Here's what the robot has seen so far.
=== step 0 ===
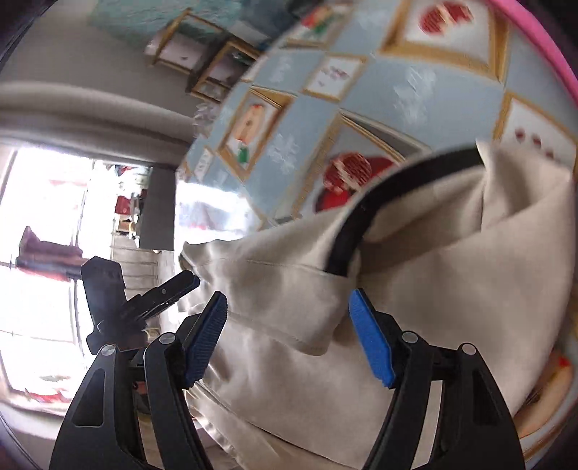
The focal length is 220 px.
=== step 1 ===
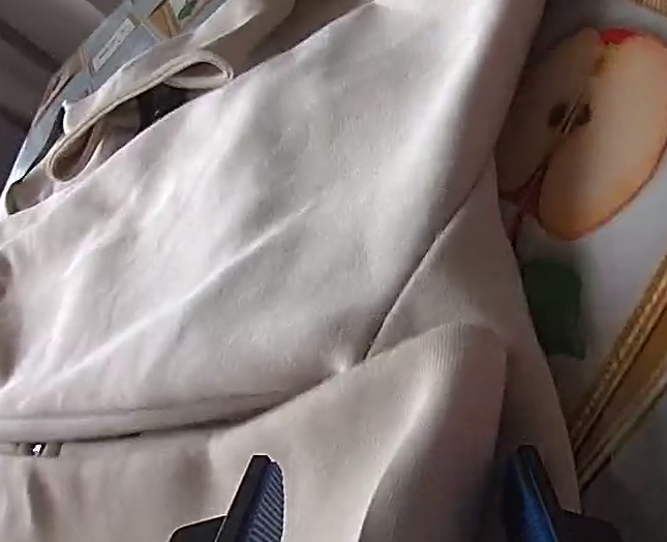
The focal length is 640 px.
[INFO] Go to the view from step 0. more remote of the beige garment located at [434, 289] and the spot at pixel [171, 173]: The spot at pixel [171, 173].
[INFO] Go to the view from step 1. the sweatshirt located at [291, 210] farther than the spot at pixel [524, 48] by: 3.6 centimeters.
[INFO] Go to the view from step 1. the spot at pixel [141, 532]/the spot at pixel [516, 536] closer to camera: The spot at pixel [516, 536].
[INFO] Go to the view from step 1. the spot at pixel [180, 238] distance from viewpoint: 25.4 centimeters.
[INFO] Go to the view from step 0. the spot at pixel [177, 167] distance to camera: 137.9 centimeters.
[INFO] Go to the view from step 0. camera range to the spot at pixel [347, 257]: 12.8 centimeters.
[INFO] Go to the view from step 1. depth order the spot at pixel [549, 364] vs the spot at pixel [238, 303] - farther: The spot at pixel [238, 303].
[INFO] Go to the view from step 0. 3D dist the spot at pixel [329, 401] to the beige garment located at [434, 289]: 11.3 centimeters.
